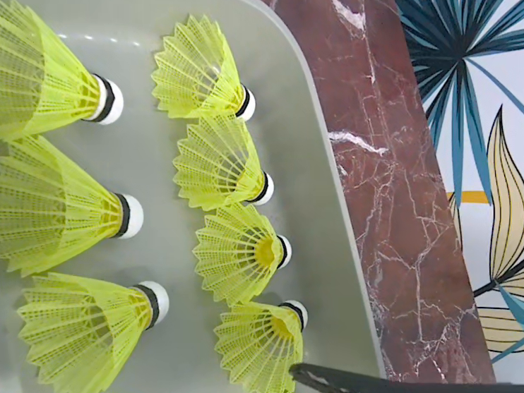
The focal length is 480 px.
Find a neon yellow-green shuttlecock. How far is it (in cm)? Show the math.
Position in the image: (198, 88)
Endpoints: (156, 97), (234, 60)
Span in the image = sqrt((234 - 156)^2 + (97 - 60)^2) = 86 px
True span ≈ 6.2 cm
Distance from the camera = focal length * true span / span in the image = 480 * 6.2 / 86 = 34.6 cm
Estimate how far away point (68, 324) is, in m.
0.258
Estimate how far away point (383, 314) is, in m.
0.486
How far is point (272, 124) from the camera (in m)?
0.388
